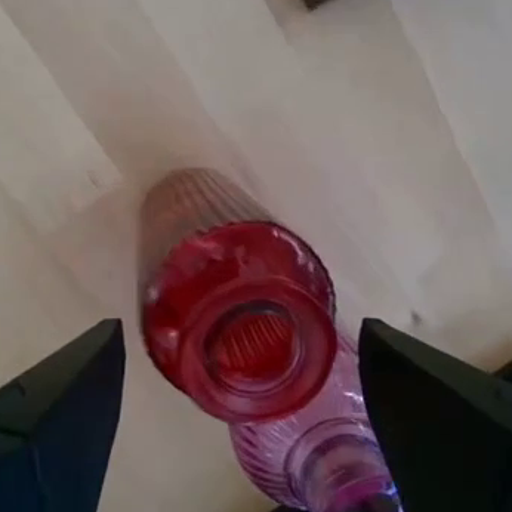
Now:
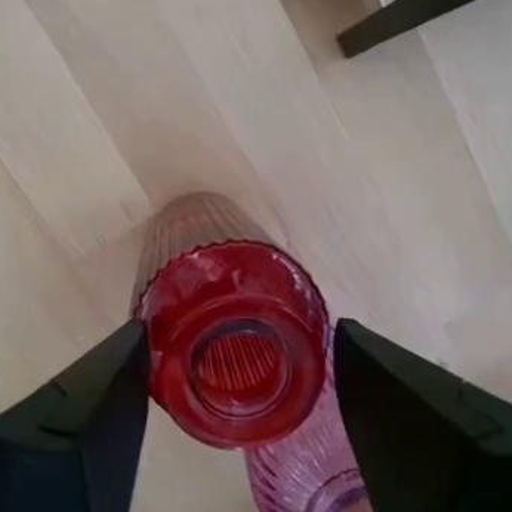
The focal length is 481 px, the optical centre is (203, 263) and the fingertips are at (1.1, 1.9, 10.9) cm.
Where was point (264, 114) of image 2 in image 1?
[229, 73]
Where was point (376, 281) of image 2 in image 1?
[348, 236]
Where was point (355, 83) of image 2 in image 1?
[320, 35]
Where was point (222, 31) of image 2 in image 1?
out of view
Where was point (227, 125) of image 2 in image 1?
[191, 86]
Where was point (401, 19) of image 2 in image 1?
out of view
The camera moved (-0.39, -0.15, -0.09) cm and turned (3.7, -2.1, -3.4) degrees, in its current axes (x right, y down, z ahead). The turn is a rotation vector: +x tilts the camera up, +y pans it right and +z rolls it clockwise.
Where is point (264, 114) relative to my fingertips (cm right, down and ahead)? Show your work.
Match in image 1: (229, 73)
Lens distortion: small
Corrected for the turn = (229, 73) rotated by (-3.7, 2.1, 3.4) degrees = (256, 110)
Parallax in x = 256 - 264 = -8 px, too small to triangulate
Estimated depth ~ 21.7 cm
Right of the camera = (x - centre x) * depth / focal length = (264 - 203) * 21.7 / 481 = 2.8 cm
Down from the camera = (y - centre y) * depth / focal length = (114 - 263) * 21.7 / 481 = -6.7 cm
Offset = (right, down, depth) - fingertips = (2.8, -6.7, 21.7) - (1.1, 1.9, 10.9) = (1.7, -8.6, 10.8) cm
If I closed now, would that point be between the fingertips? no
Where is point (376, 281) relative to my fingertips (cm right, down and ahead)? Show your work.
Match in image 1: (348, 236)
Lens distortion: small
Corrected for the turn = (348, 236) rotated by (-3.7, 2.1, 3.4) degrees = (368, 276)
Parallax in x = 368 - 376 = -8 px, too small to triangulate
Estimated depth ~ 23.7 cm
Right of the camera = (x - centre x) * depth / focal length = (376 - 203) * 23.7 / 481 = 8.5 cm
Down from the camera = (y - centre y) * depth / focal length = (281 - 263) * 23.7 / 481 = 0.9 cm
Offset = (right, down, depth) - fingertips = (8.5, 0.9, 23.7) - (1.1, 1.9, 10.9) = (7.4, -1.0, 12.8) cm
If I closed now, would that point be between the fingertips? no
